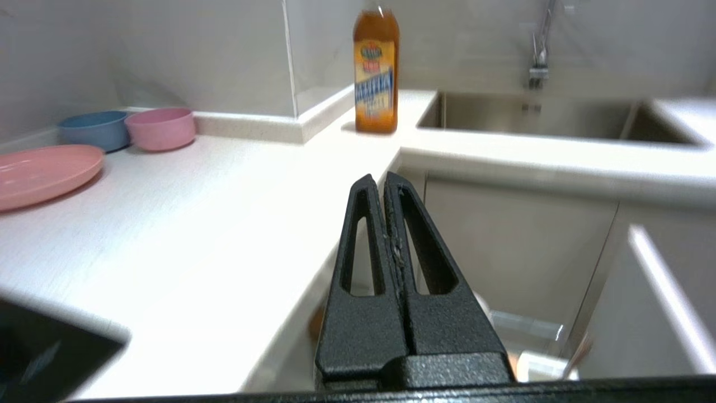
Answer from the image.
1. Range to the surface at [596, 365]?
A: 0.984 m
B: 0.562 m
B: 0.562 m
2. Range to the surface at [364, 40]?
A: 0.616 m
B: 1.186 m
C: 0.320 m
A: 0.616 m
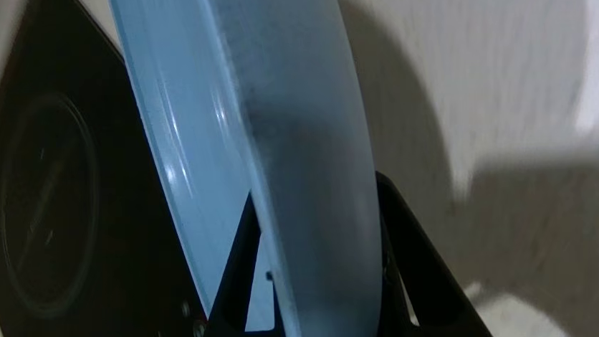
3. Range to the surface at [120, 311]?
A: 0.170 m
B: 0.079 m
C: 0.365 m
C: 0.365 m
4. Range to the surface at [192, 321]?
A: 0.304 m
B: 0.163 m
A: 0.304 m
